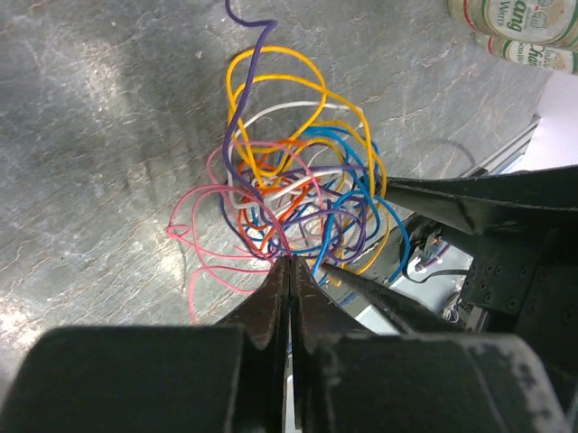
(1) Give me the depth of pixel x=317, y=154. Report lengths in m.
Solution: Roughly 0.231 m from the viewpoint.
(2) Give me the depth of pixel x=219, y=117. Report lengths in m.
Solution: Roughly 0.166 m from the viewpoint.
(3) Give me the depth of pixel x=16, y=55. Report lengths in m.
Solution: Roughly 0.106 m from the viewpoint.
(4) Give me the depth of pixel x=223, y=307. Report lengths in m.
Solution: Roughly 0.244 m from the viewpoint.
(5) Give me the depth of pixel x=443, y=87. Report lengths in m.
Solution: Roughly 0.310 m from the viewpoint.
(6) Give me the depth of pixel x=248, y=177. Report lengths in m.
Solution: Roughly 0.187 m from the viewpoint.
